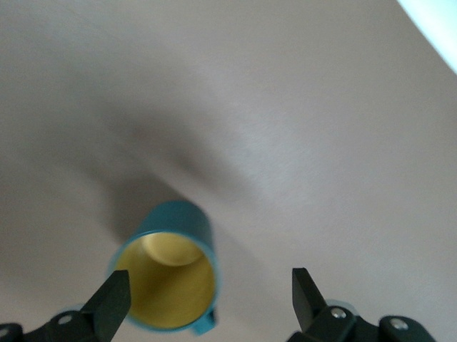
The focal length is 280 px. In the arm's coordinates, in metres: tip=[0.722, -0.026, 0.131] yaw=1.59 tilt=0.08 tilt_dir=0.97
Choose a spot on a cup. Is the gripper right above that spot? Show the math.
Cup: at (168, 274)
Spot straight below the gripper: (210, 209)
Error right in the picture ≈ -0.044 m
Error up in the picture ≈ -0.061 m
Picture right, in the arm's axes = (cos(yaw), sin(yaw)) = (cos(1.59), sin(1.59)) = (-0.019, 1.000)
Picture up, in the arm's axes = (-sin(yaw), cos(yaw)) = (-1.000, -0.019)
Move = error right × picture right + error up × picture up = -0.044 × (-0.019, 1.000) + (-0.061) × (-1.000, -0.019) = (0.062, -0.043) m
New position = tip + move = (0.722, -0.026) + (0.062, -0.043) = (0.784, -0.069) m
Length of the move = √(0.062² + (-0.043)²) = 0.075 m
Lined up (within 0.02 m)? 0.075 ≥ 0.02, so no
